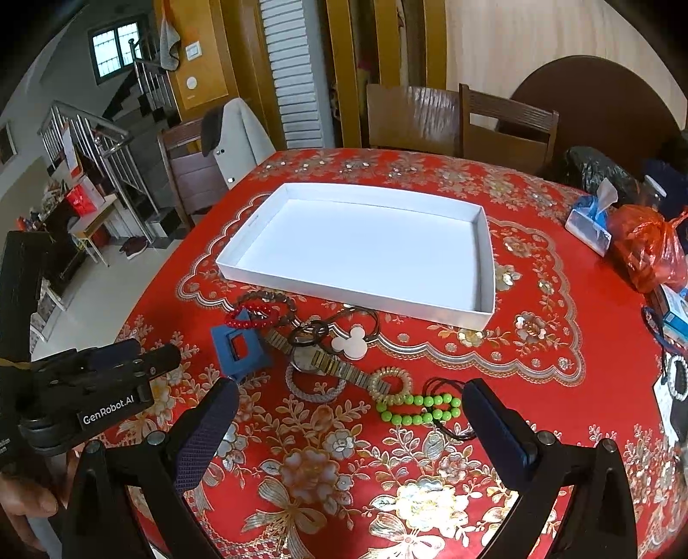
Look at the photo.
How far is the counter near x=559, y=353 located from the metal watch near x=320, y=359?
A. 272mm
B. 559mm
A
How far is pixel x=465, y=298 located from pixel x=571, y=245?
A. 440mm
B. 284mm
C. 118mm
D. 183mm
B
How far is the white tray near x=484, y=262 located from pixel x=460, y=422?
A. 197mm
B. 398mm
A
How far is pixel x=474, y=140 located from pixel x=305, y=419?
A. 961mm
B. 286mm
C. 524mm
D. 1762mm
A
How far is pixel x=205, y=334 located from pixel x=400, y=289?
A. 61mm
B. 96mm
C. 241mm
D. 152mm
C
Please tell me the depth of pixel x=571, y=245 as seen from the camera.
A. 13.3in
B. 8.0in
A
